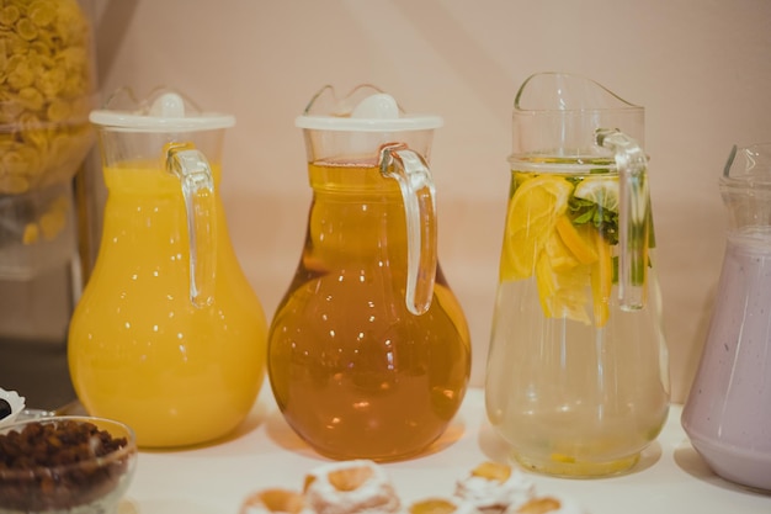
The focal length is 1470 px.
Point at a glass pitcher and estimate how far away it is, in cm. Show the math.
Position in the image: (578, 287)
Edges: (574, 77), (578, 476)
Size in pixels = sqrt((578 - 574)^2 + (476 - 77)^2) = 399 px
True size ≈ 26.5 cm
Distance = focal length * true size / size in pixels = 1470 * 26.5 / 399 = 97.6 cm
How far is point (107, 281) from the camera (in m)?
1.04
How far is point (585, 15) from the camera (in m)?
1.09
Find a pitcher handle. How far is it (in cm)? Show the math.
Position in the image: (629, 216)
Edges: (622, 132), (636, 310)
Size in pixels = sqrt((636 - 622)^2 + (310 - 132)^2) = 179 px
True size ≈ 11.1 cm
Distance = focal length * true size / size in pixels = 1470 * 11.1 / 179 = 91.2 cm
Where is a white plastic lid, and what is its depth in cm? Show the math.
Position in the image: (371, 117)
Edges: (294, 121), (440, 117)
Size in pixels = sqrt((440 - 294)^2 + (121 - 117)^2) = 146 px
True size ≈ 9.9 cm
Distance = focal length * true size / size in pixels = 1470 * 9.9 / 146 = 99.7 cm
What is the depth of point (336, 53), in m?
1.16
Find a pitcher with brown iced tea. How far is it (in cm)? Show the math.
Position in the image: (368, 290)
Edges: (365, 86), (372, 456)
Size in pixels = sqrt((372 - 365)^2 + (456 - 86)^2) = 370 px
True size ≈ 25.2 cm
Distance = focal length * true size / size in pixels = 1470 * 25.2 / 370 = 100.1 cm
